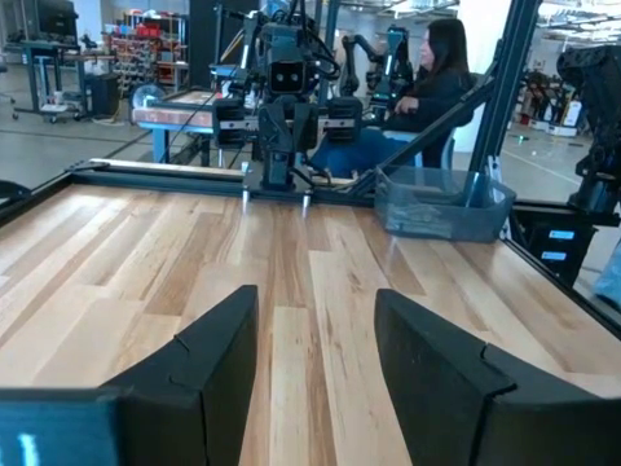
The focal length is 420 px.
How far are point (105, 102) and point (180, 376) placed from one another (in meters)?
4.79

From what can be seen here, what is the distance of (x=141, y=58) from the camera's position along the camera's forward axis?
4.05 meters

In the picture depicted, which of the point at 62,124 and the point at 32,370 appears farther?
the point at 62,124

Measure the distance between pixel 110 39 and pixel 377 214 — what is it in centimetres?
431.3

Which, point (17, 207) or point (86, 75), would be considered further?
point (86, 75)

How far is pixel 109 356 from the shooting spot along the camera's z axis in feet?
1.11

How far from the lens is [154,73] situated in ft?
13.43

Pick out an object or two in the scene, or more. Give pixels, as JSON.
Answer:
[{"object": "person", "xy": [439, 71]}]

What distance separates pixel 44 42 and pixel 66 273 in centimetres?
468.1

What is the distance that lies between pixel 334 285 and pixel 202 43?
10.771ft

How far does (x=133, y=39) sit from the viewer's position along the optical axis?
13.142 ft

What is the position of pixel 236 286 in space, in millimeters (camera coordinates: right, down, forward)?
(-83, 60, 463)

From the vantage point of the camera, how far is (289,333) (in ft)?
1.30

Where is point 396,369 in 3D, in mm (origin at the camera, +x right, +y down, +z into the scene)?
(19, 30, 93)

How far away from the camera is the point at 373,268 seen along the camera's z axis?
54.3 centimetres

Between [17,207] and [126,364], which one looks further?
[17,207]

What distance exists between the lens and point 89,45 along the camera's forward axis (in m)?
4.05

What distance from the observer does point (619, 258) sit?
2.06 metres
